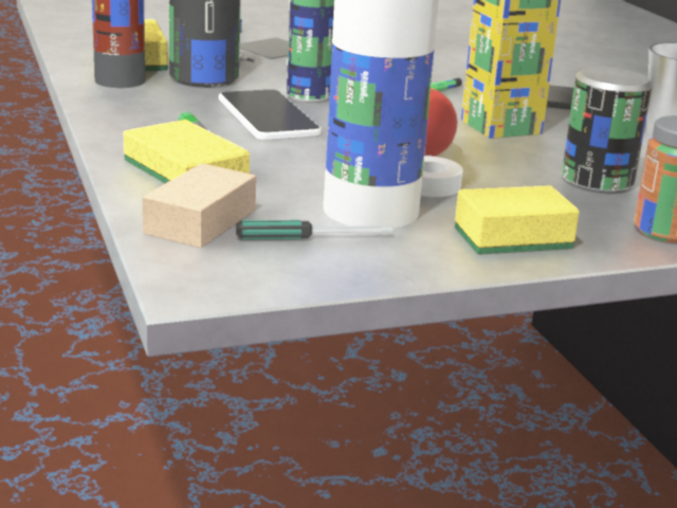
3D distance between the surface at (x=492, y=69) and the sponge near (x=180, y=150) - 0.37 m
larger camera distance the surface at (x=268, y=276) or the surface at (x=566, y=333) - the surface at (x=566, y=333)
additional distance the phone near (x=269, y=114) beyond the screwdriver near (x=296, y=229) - 0.29 m
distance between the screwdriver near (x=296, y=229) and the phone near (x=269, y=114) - 0.32 m
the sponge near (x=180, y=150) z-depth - 1.06 m
